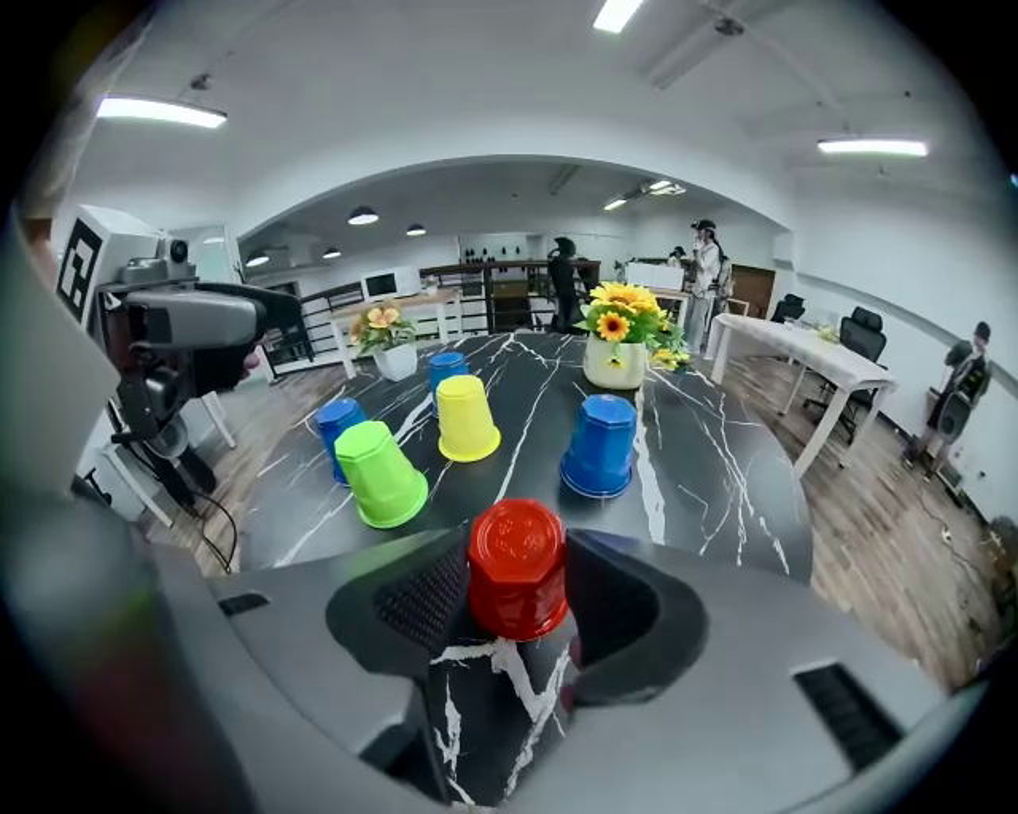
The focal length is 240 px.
Does the width of the yellow cup at column 471, row 436 exceed 10 centimetres?

No

I'd like to know the distance between the green cup at column 390, row 490 and the sunflower pot at column 598, row 369. No need to be exact. Write numbers in words.

Thirty-four centimetres

I'm about to grab the blue cup at column 595, row 468. How wide is it? No need to be exact. Write numbers in words.

Five centimetres

What's the spatial distance between the red cup at column 517, row 541 and the blue cup at column 595, row 468? No need to be exact. Write numbers in words.

Twelve centimetres

So how far away from us is the green cup at column 390, row 490 in this picture? No need to be exact. Write numbers in words.

Nineteen centimetres

